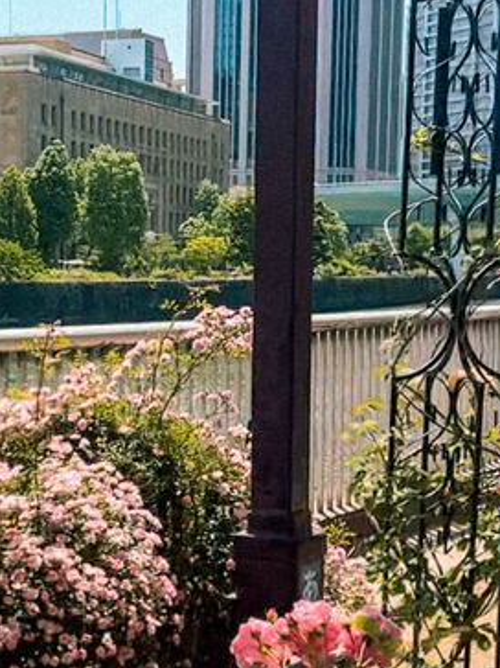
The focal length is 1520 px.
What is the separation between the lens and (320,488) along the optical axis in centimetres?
725

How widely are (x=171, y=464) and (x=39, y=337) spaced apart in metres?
1.06

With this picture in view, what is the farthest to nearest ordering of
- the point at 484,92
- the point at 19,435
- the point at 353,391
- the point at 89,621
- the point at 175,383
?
the point at 353,391 → the point at 484,92 → the point at 175,383 → the point at 19,435 → the point at 89,621

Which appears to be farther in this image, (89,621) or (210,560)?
(210,560)

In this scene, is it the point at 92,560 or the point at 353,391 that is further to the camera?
the point at 353,391

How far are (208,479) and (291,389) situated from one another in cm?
44

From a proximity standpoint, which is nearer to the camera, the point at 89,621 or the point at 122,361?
the point at 89,621

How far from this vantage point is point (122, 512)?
9.82 ft

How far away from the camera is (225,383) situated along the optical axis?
5.60 meters

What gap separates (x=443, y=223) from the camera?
5.45 metres

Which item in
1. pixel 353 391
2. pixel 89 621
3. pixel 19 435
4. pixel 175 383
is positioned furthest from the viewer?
pixel 353 391

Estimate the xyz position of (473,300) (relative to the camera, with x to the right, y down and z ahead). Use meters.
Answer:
(0.76, -0.11, 5.32)

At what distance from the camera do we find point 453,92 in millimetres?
5934

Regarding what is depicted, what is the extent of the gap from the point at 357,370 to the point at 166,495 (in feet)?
14.4

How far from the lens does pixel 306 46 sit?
302cm

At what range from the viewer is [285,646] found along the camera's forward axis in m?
2.35

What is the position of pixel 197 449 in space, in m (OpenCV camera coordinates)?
(-0.12, 0.26, 3.45)

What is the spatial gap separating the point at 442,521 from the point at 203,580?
183 centimetres

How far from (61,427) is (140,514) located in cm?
37

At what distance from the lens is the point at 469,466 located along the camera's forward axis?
17.7 feet

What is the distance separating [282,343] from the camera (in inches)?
120

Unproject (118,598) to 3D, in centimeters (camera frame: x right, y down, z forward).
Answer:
(-25, 50, 285)

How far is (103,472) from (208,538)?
0.35 metres
